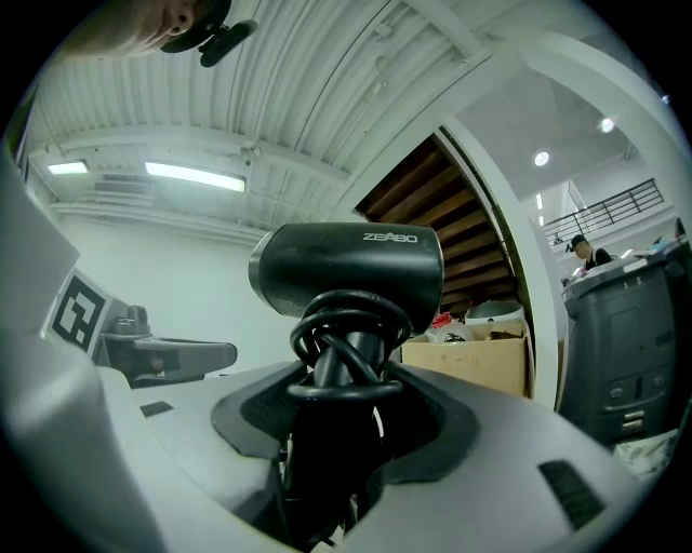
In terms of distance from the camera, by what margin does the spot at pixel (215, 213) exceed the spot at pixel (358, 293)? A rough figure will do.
Approx. 1.9 m.
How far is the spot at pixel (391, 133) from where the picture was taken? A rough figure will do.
Approx. 1.1 m.
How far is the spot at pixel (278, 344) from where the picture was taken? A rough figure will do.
Approx. 2.2 m.
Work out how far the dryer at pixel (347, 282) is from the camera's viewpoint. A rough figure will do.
Approx. 0.1 m.
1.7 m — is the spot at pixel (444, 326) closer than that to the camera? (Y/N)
Y.
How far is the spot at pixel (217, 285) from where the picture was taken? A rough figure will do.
Approx. 1.9 m.
